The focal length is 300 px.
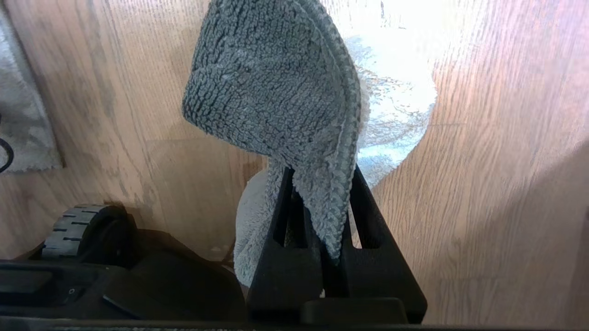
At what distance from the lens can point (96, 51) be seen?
1.383 feet

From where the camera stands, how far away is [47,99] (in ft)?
1.475

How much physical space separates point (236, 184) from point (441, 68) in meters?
0.362

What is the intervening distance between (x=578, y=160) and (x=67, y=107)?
81.0 cm

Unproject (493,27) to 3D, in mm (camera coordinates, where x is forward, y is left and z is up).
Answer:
(402, -275, 185)

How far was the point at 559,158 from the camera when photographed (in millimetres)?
468

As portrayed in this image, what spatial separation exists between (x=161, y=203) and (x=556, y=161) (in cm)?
66.3

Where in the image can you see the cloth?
(276, 82)

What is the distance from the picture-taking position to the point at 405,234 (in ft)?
1.764

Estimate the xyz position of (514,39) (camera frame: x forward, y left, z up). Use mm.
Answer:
(406, -307, 171)

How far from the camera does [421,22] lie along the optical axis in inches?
15.79

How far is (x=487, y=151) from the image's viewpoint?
1.547 ft

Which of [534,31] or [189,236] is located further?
[189,236]

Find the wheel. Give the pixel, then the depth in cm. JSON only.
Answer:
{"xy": [76, 227], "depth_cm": 42.2}

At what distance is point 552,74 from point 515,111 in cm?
6.4

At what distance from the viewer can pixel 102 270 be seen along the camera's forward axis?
0.365 metres

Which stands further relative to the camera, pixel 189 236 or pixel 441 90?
pixel 189 236

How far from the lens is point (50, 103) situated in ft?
1.484
